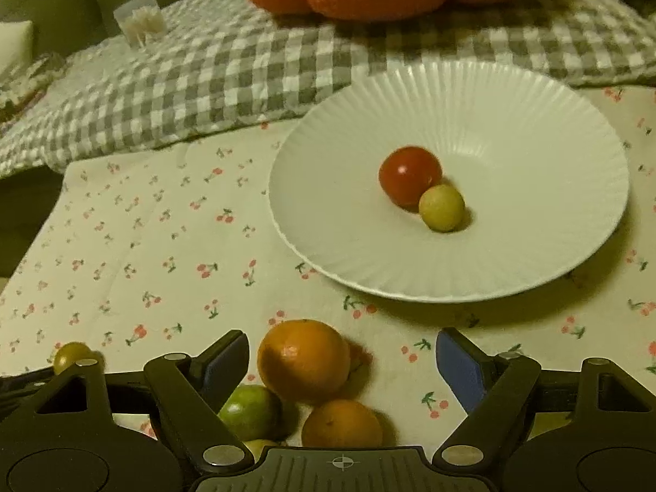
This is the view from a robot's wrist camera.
Which direction on screen, down or up, brings the red tomato at (x=409, y=175) to the large orange at (x=303, y=369)?

Down.

Up or down in the image: which way must the small yellow fruit at (x=441, y=208) move to reach the large orange at (x=303, y=369)?

Down.

I need to know whether the small yellow fruit at (x=441, y=208) is too wide for fingers that open to 6 centimeters. Is it?

No.

